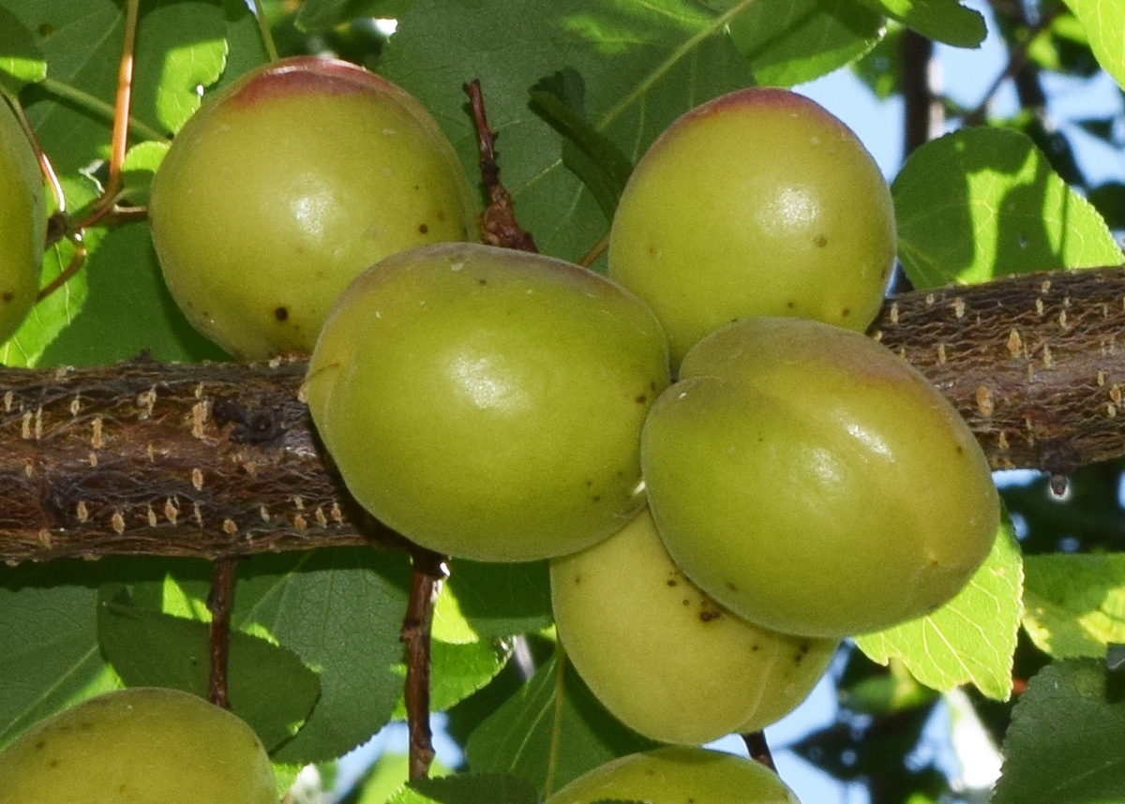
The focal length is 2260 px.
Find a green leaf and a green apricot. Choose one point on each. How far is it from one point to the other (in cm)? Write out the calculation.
Green leaf: at (187, 664), depth ≈ 31.1 cm
Green apricot: at (817, 479), depth ≈ 25.6 cm
Offset in the image plane ≈ 8.5 cm
Depth offset = 31.1 − 25.6 = 5.5 cm
Total distance = √(offset in the image plane² + depth offset²) = √(8.5² + 5.5²) = 10.1 cm
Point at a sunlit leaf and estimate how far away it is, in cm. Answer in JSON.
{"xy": [963, 629], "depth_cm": 34.5}
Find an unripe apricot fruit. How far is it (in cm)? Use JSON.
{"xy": [487, 398], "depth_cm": 26.0}
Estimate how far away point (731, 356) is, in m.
0.269
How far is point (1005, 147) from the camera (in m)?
0.388
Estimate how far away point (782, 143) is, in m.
0.285
